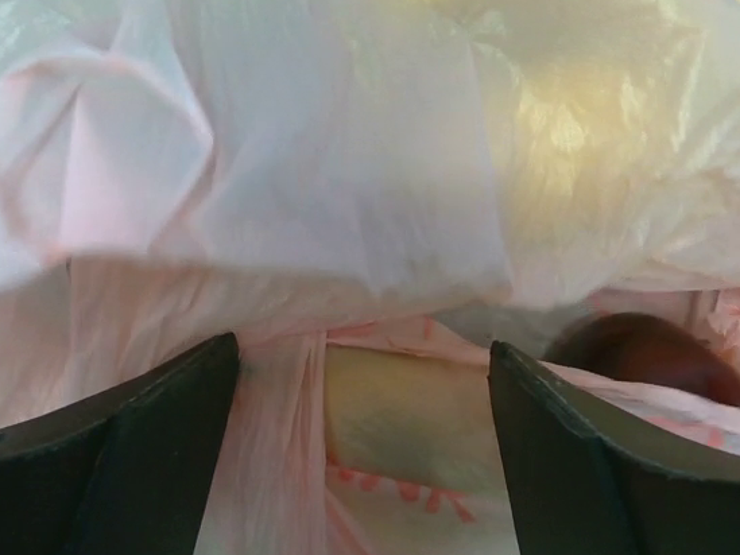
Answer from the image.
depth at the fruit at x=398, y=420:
15.5 centimeters
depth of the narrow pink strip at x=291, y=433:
14.5 centimeters
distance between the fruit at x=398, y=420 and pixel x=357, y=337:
2.7 centimeters
